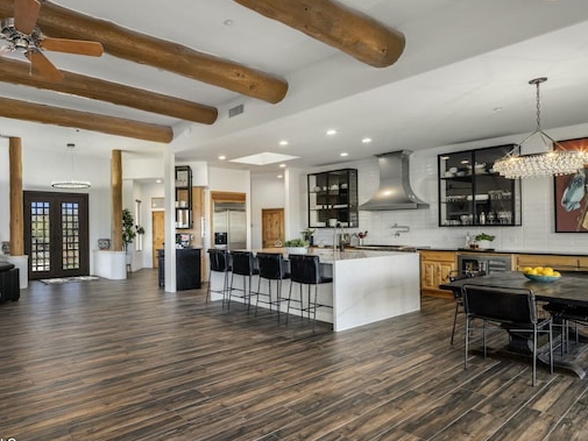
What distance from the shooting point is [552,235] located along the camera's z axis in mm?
6277

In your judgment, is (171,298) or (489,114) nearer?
(489,114)

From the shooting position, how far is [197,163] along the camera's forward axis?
362 inches

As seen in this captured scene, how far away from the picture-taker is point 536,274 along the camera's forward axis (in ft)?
12.8

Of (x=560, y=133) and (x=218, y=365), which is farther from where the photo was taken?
(x=560, y=133)

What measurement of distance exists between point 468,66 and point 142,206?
11.6 meters

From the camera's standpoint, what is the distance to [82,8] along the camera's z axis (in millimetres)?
3606

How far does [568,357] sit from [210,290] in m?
5.23

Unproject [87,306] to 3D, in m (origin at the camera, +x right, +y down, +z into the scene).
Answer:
(-3.48, 1.46, 6.84)

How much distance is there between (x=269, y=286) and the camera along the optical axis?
6105 millimetres

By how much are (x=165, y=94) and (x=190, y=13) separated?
2.54 metres

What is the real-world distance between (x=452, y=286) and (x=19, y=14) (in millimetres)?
4124

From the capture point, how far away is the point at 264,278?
6.09 metres

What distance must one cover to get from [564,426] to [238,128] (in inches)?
207

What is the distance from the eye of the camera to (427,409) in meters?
2.85

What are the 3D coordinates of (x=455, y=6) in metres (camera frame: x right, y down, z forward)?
(1.44, -1.90, 3.48)

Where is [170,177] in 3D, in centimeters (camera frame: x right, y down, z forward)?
(-253, -89, 826)

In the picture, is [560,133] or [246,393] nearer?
[246,393]

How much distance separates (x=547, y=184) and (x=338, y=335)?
14.2 feet

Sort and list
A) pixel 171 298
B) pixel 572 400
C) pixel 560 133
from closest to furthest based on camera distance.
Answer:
pixel 572 400, pixel 560 133, pixel 171 298

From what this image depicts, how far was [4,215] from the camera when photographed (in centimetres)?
958

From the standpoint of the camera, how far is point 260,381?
341 centimetres

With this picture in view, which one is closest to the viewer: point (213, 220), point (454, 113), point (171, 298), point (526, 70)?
point (526, 70)
